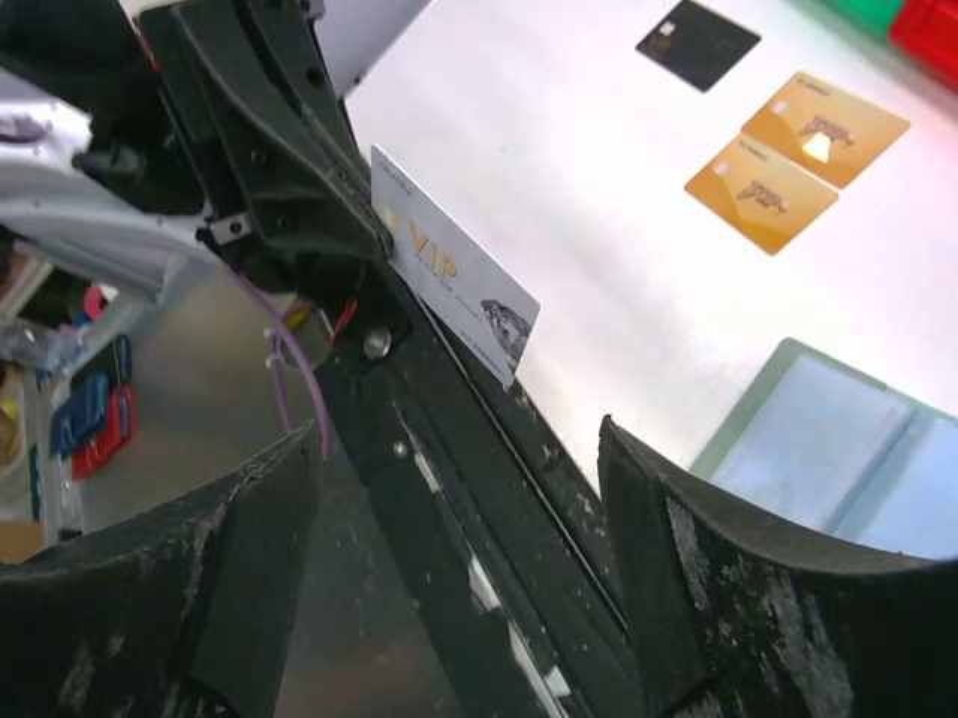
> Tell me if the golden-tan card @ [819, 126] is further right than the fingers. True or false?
true
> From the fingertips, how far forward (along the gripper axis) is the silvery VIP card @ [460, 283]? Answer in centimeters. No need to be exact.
7 centimeters.
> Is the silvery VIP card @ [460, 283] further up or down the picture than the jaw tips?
In the picture, the silvery VIP card @ [460, 283] appears further up.
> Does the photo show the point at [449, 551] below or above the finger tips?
In the photo, the point at [449, 551] is below the finger tips.
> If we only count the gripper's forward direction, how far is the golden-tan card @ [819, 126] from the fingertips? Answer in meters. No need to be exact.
About 0.28 meters along the axis.
